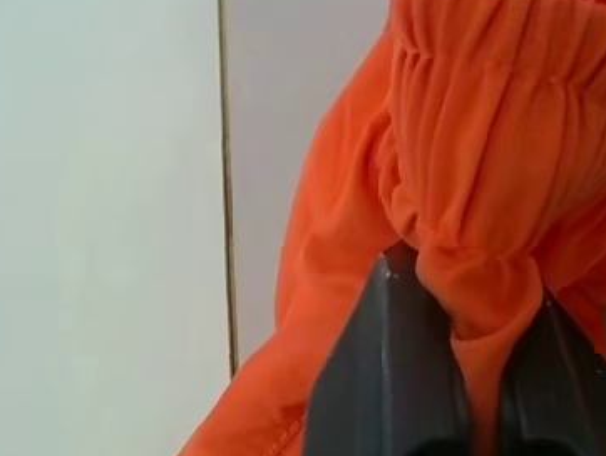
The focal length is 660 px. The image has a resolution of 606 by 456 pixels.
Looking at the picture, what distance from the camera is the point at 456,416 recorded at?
0.196 ft

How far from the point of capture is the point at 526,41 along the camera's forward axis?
0.057 meters

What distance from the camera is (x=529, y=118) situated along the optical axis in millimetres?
60

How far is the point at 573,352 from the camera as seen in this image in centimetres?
6.4

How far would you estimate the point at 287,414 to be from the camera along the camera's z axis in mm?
103

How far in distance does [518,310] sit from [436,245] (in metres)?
0.011

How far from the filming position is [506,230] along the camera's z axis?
0.065m

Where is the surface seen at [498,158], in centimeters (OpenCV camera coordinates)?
(1.9, -0.7, 6.2)

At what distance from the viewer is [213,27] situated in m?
0.404

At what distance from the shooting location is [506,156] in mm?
61

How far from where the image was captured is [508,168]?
0.203ft

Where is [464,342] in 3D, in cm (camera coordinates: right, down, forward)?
(1.6, 1.1, 6.5)

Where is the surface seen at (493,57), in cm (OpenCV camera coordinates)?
(1.7, -1.5, 5.8)
